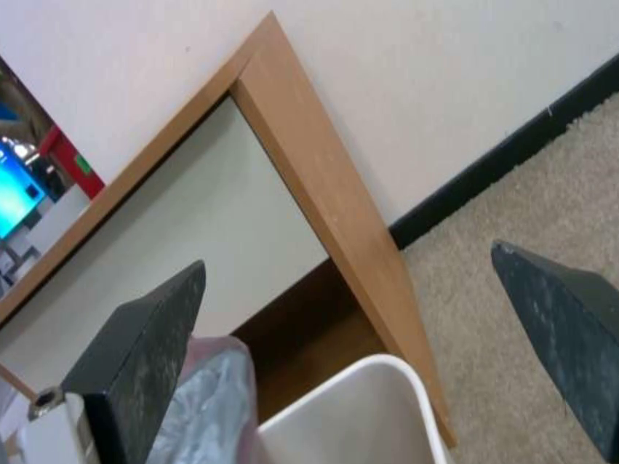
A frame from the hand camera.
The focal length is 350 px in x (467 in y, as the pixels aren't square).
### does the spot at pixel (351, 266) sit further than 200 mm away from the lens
Yes.

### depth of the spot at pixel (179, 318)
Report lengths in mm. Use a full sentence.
The depth of the spot at pixel (179, 318) is 105 mm.

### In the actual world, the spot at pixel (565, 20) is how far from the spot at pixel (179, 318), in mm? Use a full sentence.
The estimated distance from the spot at pixel (179, 318) to the spot at pixel (565, 20) is 800 mm.

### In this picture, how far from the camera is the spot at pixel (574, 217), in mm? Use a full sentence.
The spot at pixel (574, 217) lies at roughly 570 mm from the camera.

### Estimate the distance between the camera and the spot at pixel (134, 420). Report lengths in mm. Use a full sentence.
The spot at pixel (134, 420) appears at a camera distance of 82 mm.

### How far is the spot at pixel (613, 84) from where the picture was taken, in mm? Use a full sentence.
Looking through the camera, the spot at pixel (613, 84) is about 676 mm away.

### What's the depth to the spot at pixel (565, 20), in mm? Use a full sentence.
The depth of the spot at pixel (565, 20) is 632 mm.

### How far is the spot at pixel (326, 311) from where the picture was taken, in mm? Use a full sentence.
From the lens, the spot at pixel (326, 311) is about 681 mm away.

